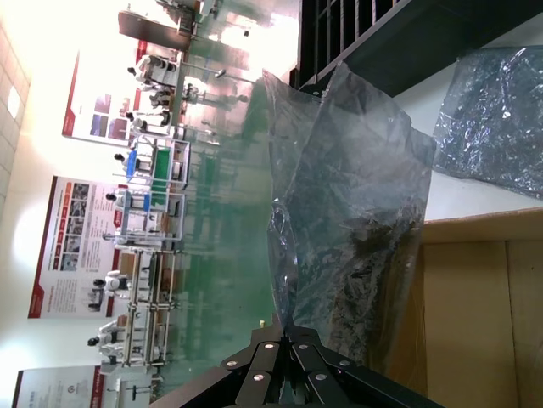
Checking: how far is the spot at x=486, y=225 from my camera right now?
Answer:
294 mm
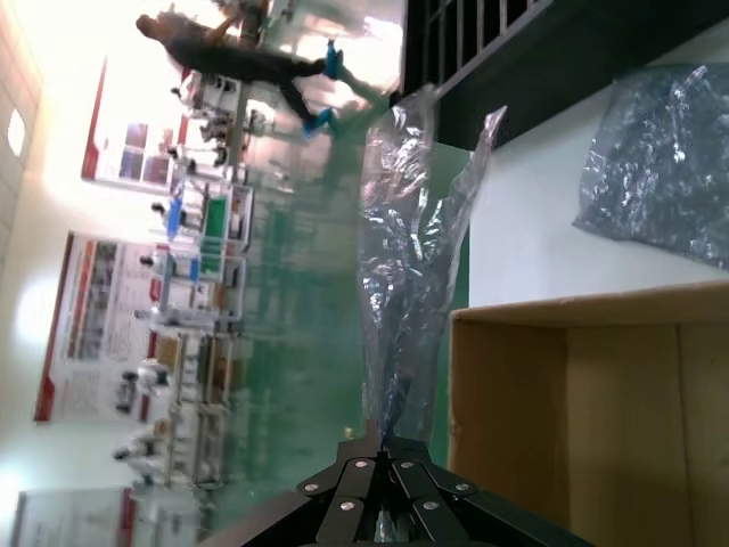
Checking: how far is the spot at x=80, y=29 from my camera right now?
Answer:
6397 mm
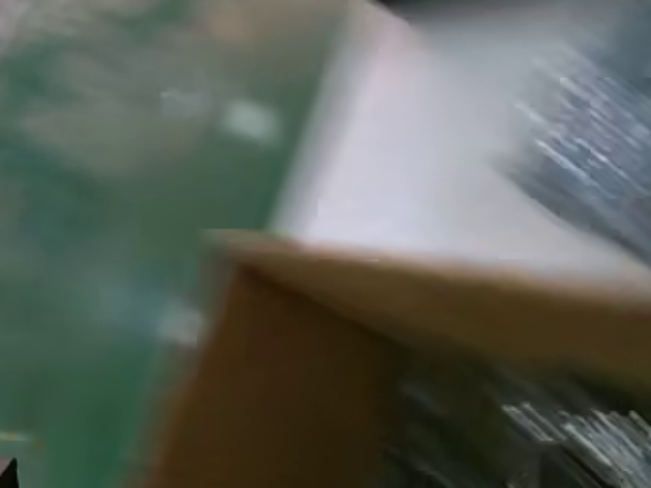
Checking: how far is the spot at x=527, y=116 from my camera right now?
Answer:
473 mm
